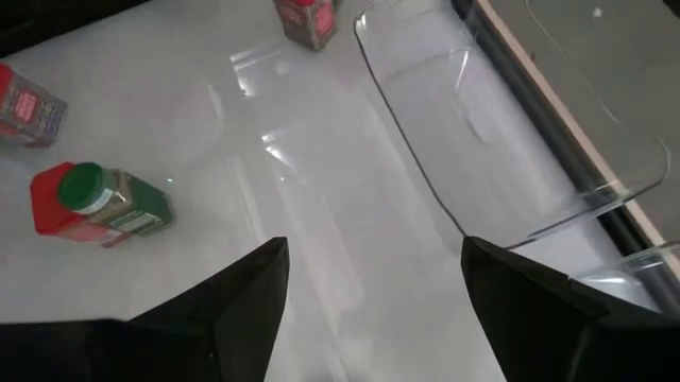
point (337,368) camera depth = 328 mm
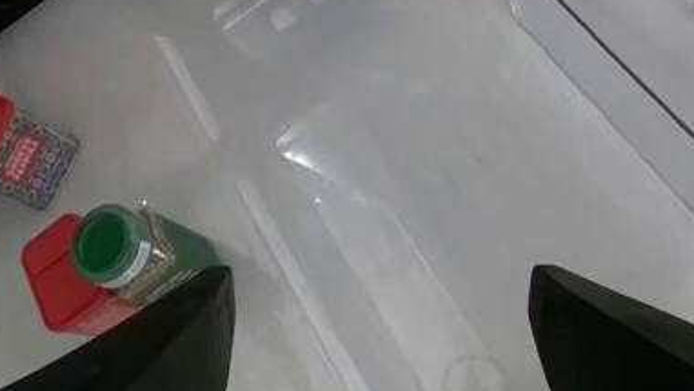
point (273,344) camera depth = 389 mm
